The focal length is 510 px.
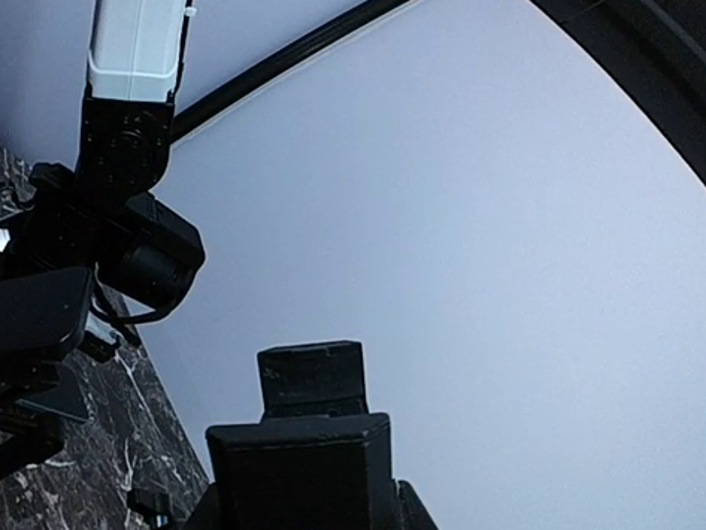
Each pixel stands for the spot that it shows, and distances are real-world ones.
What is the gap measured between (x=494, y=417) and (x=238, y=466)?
2.293 feet

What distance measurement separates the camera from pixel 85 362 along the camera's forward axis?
1.831ft

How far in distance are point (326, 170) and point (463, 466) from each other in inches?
20.19

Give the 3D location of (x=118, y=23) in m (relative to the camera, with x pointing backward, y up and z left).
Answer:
(-0.249, 0.139, 0.133)

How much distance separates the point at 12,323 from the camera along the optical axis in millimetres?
176

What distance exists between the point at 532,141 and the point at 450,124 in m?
0.143

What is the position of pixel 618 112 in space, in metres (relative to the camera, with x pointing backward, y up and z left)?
(-0.801, 0.263, -0.478)

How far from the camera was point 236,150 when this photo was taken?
2.854ft

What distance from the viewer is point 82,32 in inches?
23.68

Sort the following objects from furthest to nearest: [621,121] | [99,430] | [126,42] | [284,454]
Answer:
[621,121]
[99,430]
[126,42]
[284,454]

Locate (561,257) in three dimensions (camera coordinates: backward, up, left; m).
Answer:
(-0.751, 0.010, -0.325)

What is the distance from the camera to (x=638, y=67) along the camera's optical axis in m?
2.630

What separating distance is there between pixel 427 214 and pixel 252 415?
1.348 ft

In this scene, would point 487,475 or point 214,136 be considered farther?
point 214,136

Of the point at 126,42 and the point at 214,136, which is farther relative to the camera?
the point at 214,136

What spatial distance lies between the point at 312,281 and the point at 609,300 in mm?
465

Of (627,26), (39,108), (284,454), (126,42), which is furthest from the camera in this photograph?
(627,26)

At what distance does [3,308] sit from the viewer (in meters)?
0.187

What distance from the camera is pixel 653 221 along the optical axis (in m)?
0.744

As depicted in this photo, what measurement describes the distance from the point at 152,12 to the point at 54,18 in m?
0.452

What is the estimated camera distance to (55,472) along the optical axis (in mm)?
389

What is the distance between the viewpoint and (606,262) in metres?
0.739
